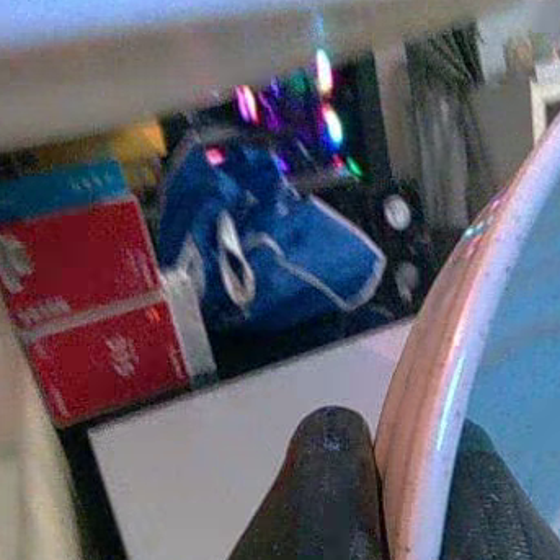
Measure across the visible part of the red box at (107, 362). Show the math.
Real span ≈ 10.2 cm
Edges: (95, 320), (121, 406)
Span in pixels = √((121 − 95)² + (406 − 320)²) = 90 px
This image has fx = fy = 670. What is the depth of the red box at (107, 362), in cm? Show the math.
Depth = focal length × real span ÷ span in pixels = 670 × 10.2 ÷ 90 = 75.9 cm
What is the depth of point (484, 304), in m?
0.066
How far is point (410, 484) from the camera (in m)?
0.067
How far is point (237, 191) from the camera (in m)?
0.850
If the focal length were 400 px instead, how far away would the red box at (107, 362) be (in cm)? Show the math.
Depth = focal length × real span ÷ span in pixels = 400 × 10.2 ÷ 90 = 45.3 cm
